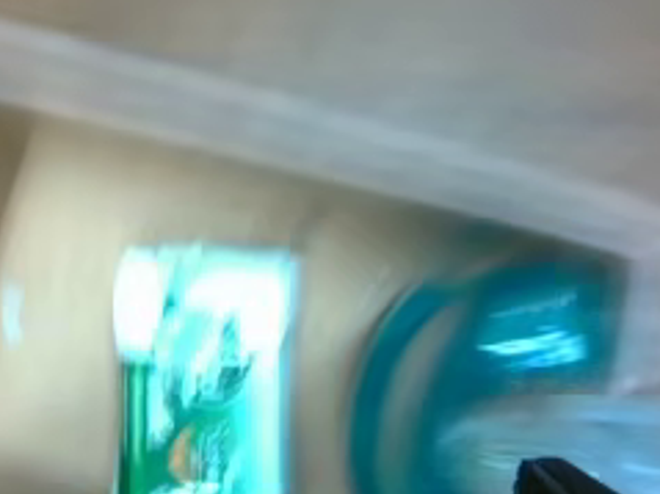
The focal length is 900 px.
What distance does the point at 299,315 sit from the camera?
329 millimetres

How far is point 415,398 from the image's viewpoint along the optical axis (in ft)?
1.08

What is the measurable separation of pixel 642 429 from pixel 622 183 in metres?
0.09

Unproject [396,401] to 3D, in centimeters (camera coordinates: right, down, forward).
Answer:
(2.1, 5.4, 32.9)

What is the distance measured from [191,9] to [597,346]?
0.626 ft

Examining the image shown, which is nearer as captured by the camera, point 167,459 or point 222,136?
point 167,459

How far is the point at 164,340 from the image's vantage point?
29.6cm

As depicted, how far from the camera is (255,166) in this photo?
335 mm

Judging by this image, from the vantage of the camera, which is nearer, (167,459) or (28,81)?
(167,459)

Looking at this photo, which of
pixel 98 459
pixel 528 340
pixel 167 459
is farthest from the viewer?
pixel 528 340

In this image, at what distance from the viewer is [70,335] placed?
0.32 m

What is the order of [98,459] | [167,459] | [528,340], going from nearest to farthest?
[167,459] < [98,459] < [528,340]

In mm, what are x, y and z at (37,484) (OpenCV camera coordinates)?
(-104, 85, 312)

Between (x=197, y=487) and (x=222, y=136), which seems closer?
(x=197, y=487)

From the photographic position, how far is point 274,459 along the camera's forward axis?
11.67 inches

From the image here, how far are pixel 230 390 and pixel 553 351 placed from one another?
0.383ft

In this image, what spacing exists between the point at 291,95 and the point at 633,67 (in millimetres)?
125

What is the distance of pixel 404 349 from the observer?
332mm

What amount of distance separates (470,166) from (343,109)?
0.05 metres

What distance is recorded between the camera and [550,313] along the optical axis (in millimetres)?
339

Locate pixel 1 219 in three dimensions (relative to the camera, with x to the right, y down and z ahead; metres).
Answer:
(-0.121, -0.010, 0.317)

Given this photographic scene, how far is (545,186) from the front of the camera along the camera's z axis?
34.4cm

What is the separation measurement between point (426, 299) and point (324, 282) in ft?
0.12
